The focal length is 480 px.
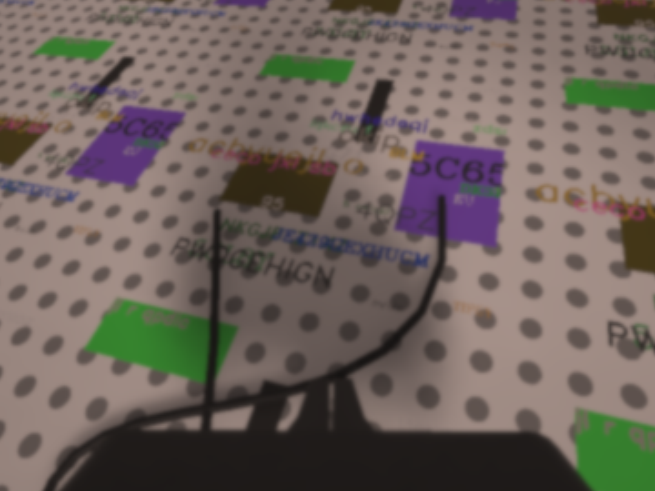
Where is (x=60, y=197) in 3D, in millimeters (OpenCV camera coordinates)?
(-129, -25, 236)

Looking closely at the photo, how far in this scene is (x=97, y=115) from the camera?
0.270 m

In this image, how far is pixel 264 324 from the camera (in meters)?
0.184

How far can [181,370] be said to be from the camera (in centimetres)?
17.9

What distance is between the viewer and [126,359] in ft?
0.605

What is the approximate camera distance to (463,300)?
17.9cm

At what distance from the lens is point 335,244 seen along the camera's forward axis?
200 mm

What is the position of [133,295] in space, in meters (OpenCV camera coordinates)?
(-0.077, 0.019, 0.199)

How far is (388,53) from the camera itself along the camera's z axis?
0.886 ft

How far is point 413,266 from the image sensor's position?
18.9 centimetres

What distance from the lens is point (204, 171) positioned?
0.766 ft
